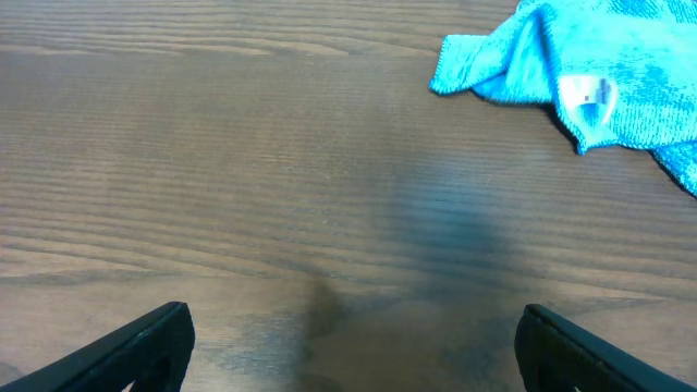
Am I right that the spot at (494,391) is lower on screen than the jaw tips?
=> Yes.
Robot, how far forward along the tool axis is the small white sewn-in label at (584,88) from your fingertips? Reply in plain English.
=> 15 centimetres more.
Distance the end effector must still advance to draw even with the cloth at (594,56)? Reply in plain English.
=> About 15 centimetres, forward only.
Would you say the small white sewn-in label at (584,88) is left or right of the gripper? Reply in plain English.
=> Looks like right.
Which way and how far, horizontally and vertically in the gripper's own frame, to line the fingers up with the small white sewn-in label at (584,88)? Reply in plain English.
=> The alignment correction needed for the small white sewn-in label at (584,88) in the gripper frame is 14 centimetres to the right and 4 centimetres up.
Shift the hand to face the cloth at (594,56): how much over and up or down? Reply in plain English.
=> Adjust 14 centimetres to the right and 6 centimetres up.
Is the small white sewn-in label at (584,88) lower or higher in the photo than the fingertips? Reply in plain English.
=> The small white sewn-in label at (584,88) is higher in the photo.
